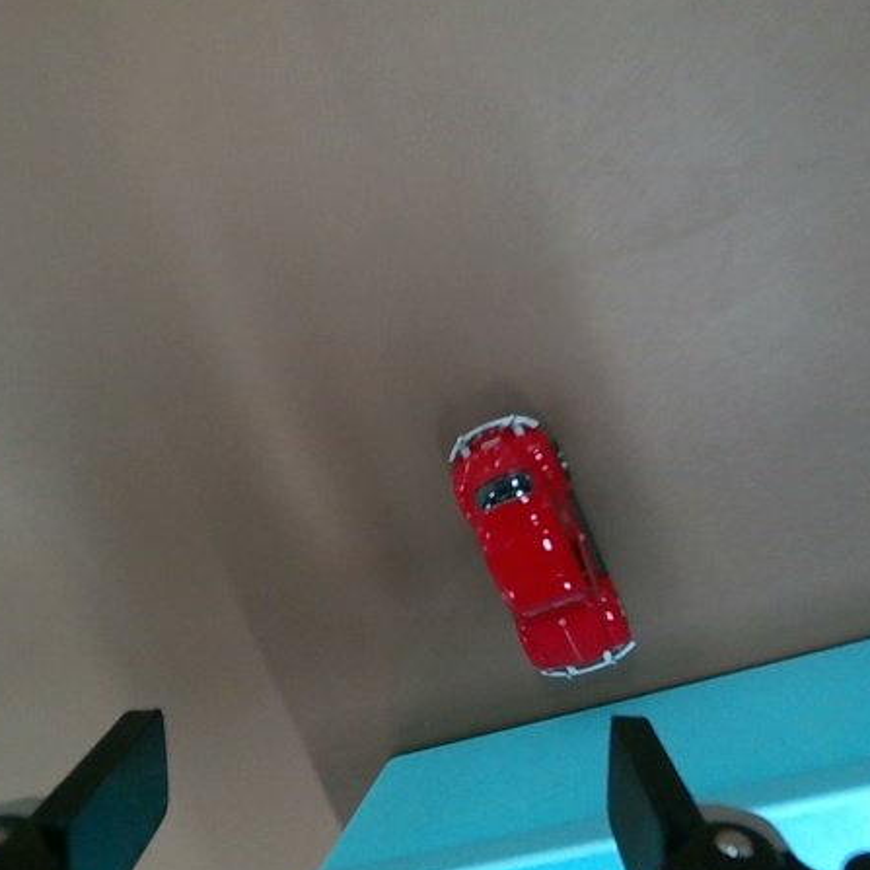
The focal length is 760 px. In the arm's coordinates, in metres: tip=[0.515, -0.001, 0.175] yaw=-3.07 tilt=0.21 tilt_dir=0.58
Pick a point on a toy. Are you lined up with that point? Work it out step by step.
Toy: at (510, 471)
Going straight down, the gripper lands at: (481, 532)
Gap right in the image ≈ 0.012 m
Gap up in the image ≈ 0.024 m
Image right, in the arm's axes = (cos(yaw), sin(yaw)) = (cos(-3.07), sin(-3.07)) = (-0.997, -0.072)
Image up, in the arm's axes = (-sin(yaw), cos(yaw)) = (0.072, -0.997)
Move = gap right · image right + gap up · image up = 0.012 · (-0.997, -0.072) + 0.024 · (0.072, -0.997) = (-0.010, -0.025) m
New position = tip + move = (0.515, -0.001) + (-0.010, -0.025) = (0.505, -0.026) m
Distance to move = √((-0.010)² + (-0.025)²) = 0.027 m
Lined up (within 0.02 m)? 0.027 ≥ 0.02, so no
